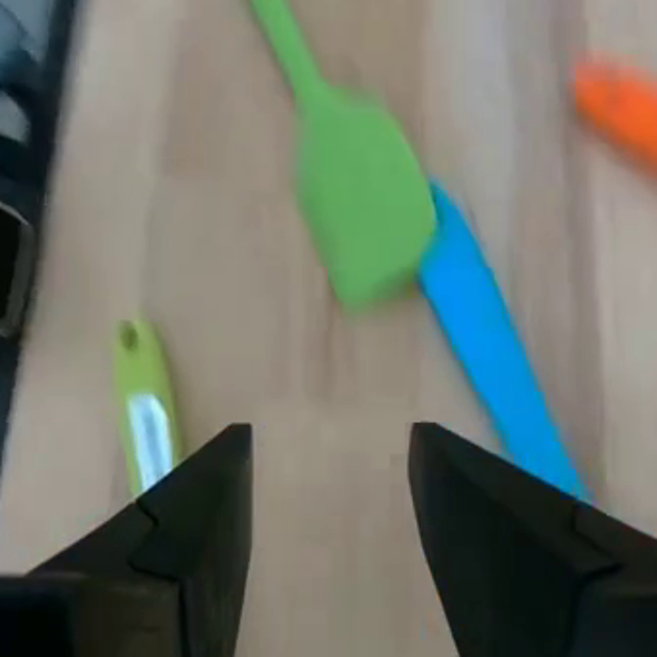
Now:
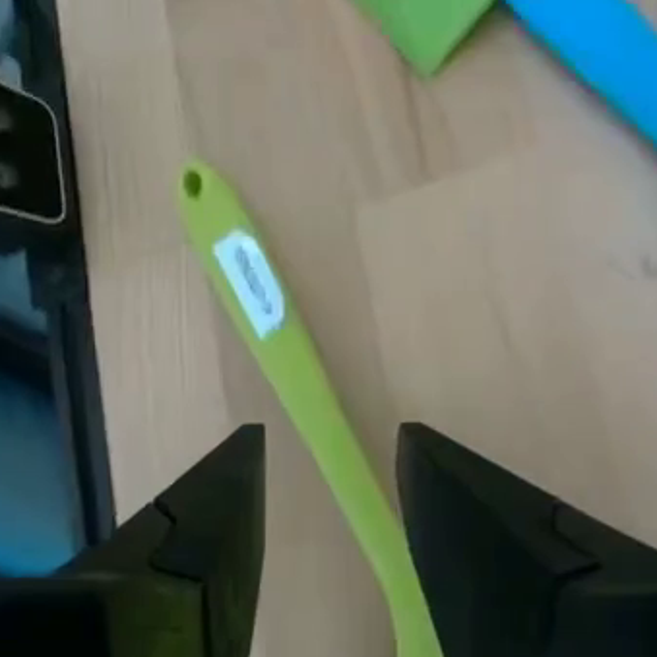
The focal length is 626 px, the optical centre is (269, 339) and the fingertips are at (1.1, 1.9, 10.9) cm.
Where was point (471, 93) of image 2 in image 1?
[379, 342]
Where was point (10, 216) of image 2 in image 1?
out of view
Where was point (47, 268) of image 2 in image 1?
out of view
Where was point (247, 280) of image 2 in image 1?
[148, 438]
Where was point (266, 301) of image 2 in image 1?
[157, 461]
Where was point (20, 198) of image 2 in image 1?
out of view
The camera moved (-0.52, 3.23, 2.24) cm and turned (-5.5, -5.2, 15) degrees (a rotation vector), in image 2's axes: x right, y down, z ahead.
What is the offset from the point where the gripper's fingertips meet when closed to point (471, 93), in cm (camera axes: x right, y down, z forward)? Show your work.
Match in image 1: (379, 342)
Lens distortion: small
Corrected for the turn = (379, 342) rotated by (5.5, 5.2, -15) degrees = (428, 245)
Disparity in y = 245 - 93 = 152 px
Pixels from centre = 245 - 339 = -94 px
Depth = (focal length * move down - pixels from centre * move ahead) / disparity = (626 * 3.23 - (-94) * 2.24) / 152 = (2021.98 - (-210.56)) / 152 = 2232.54 / 152 = 14.7 cm
Right of the camera = (x - centre x) * depth / focal length = (471 - 269) * 14.7 / 626 = 4.7 cm
Down from the camera = (y - centre y) * depth / focal length = (93 - 339) * 14.7 / 626 = -5.8 cm
From the fingertips = (right, down, depth) - fingertips = (4.7, -5.8, 14.7) - (1.1, 1.9, 10.9) = (3.6, -7.7, 3.8) cm
If I closed now, would that point be between the fingertips? no
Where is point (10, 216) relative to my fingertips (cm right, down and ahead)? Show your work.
Match in image 1: out of view, so can't triangulate
Depth by eye ≈ 17.2 cm
Right of the camera = (x - centre x) * depth / focal length = (10 - 269) * 17.2 / 626 = -7.1 cm
Down from the camera = (y - centre y) * depth / focal length = (216 - 339) * 17.2 / 626 = -3.4 cm
From the fingertips = (right, down, depth) - fingertips = (-7.1, -3.4, 17.2) - (1.1, 1.9, 10.9) = (-8.2, -5.3, 6.3) cm
If I closed now, would that point be between the fingertips? no
